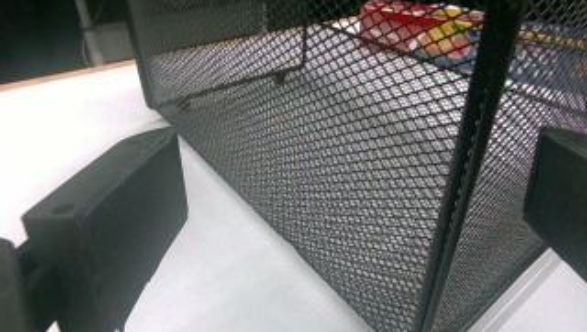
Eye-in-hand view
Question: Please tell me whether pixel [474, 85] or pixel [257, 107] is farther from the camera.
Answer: pixel [257, 107]

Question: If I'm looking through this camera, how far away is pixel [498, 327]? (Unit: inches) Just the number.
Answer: 7.1

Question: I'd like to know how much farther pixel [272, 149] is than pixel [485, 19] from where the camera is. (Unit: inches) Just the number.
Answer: 4.8

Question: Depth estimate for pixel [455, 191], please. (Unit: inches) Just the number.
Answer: 4.1

